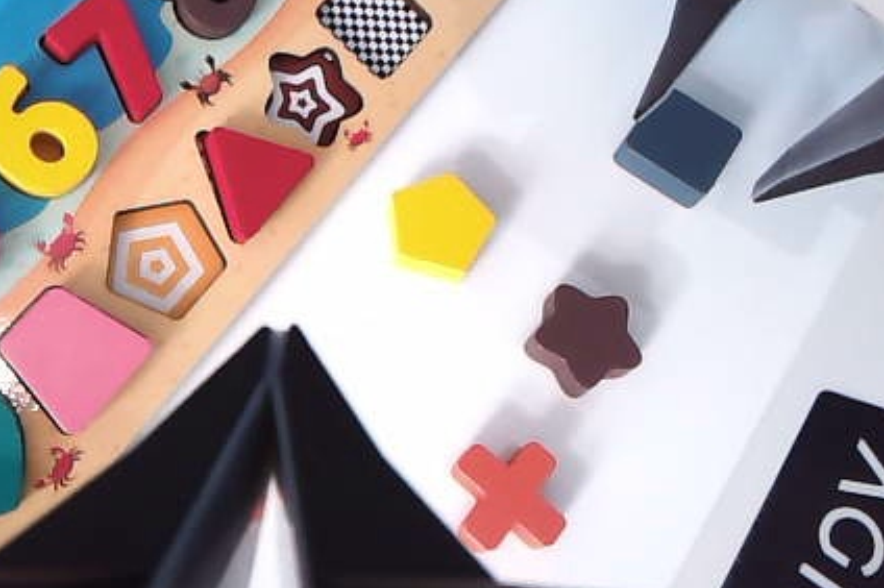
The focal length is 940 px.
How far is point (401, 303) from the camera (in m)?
0.31
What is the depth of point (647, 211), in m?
0.34
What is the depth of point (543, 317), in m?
0.31
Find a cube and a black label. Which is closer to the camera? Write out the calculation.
Cube: pixel (678, 142), depth ≈ 33.6 cm
Black label: pixel (862, 545), depth ≈ 29.1 cm
Comparison: 29.1 < 33.6
Closer: black label
